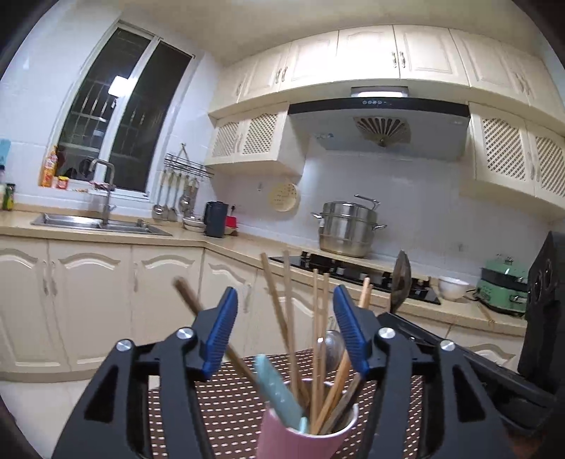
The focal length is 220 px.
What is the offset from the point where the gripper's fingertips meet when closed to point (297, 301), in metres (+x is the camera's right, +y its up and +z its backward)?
(0.055, -0.224, -0.701)

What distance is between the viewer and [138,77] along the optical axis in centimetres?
102.2

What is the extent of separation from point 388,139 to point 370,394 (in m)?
1.14

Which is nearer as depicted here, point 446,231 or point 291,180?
point 446,231

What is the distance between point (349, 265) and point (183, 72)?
1942 mm

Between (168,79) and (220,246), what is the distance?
146.4cm

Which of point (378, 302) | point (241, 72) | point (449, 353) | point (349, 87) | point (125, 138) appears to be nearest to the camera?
point (449, 353)

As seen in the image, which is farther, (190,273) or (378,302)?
(190,273)

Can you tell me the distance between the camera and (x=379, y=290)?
2.399 ft

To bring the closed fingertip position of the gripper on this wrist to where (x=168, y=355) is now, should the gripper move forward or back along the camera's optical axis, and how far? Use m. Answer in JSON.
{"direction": "back", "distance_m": 0.067}

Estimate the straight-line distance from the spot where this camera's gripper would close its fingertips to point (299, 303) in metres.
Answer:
0.74

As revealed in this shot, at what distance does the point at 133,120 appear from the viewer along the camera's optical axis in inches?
44.99

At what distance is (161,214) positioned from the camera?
1426 millimetres

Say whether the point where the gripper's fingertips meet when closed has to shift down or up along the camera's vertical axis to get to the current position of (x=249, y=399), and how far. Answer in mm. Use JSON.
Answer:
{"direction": "down", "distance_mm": 208}

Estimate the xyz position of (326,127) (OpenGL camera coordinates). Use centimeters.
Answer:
(24.0, 61.7, -111.3)

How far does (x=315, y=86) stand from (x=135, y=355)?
1.33m

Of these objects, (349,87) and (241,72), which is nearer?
(349,87)

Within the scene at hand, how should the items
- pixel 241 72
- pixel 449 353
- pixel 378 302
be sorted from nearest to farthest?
pixel 449 353
pixel 378 302
pixel 241 72

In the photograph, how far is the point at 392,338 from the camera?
7.5 centimetres

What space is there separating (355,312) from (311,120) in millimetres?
1147

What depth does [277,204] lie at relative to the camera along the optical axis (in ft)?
5.23

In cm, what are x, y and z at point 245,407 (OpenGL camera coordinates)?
(-5.4, -24.3, -23.3)

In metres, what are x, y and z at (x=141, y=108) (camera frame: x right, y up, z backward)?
(-1.071, 0.955, -1.154)

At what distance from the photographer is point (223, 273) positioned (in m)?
1.07

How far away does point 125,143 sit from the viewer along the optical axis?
3.783 ft

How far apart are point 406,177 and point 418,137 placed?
26.5 centimetres

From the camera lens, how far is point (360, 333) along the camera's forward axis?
0.278ft
